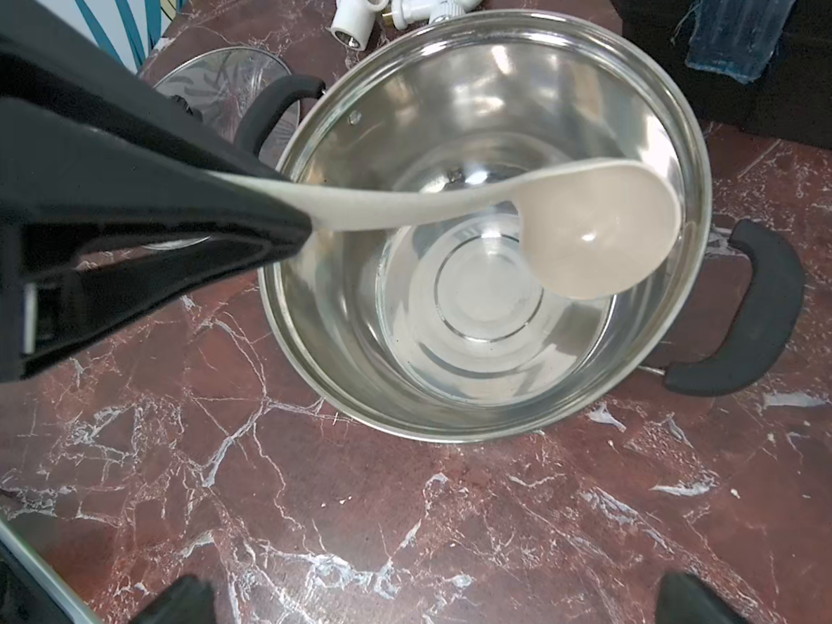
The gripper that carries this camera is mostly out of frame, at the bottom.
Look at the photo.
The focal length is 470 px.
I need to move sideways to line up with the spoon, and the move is 92 millimeters right.
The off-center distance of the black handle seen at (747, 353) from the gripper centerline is 136 millimeters right.
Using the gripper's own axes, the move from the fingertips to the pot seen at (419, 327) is 10 millimeters left, 83 millimeters down and 279 millimeters forward.
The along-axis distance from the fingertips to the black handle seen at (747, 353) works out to 116 millimeters.
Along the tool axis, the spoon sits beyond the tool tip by 202 millimeters.
